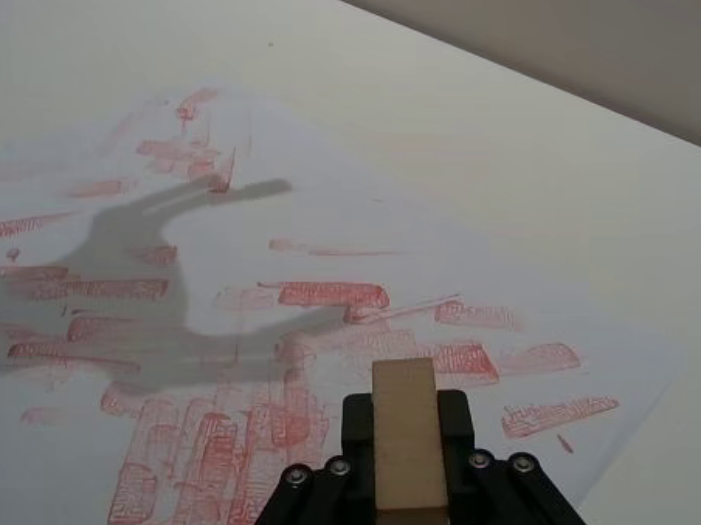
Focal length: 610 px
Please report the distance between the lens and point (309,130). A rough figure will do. 13 in.
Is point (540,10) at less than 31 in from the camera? Yes.
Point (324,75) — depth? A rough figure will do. 14 in.
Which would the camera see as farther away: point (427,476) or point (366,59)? Point (366,59).
